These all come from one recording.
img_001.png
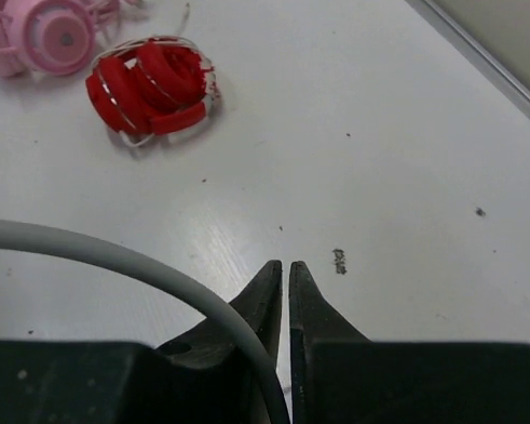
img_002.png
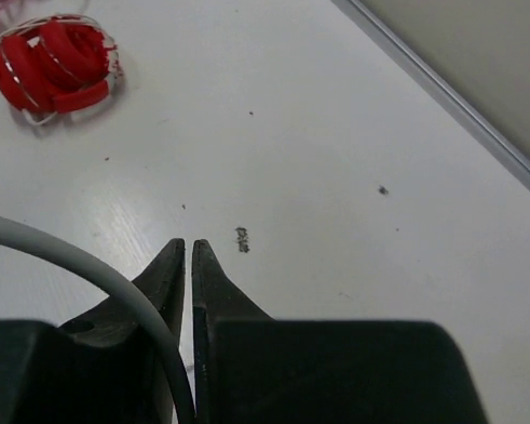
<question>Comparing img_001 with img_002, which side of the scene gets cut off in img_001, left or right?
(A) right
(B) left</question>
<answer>A</answer>
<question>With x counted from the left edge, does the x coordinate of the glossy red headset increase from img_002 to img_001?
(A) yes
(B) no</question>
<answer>A</answer>
